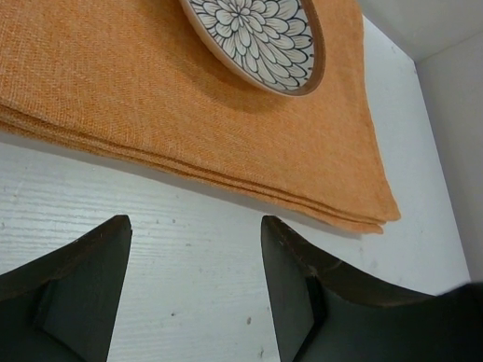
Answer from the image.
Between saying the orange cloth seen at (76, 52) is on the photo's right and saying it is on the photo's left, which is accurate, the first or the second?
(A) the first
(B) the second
B

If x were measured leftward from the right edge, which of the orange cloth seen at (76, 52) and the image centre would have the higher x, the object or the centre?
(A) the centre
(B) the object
B

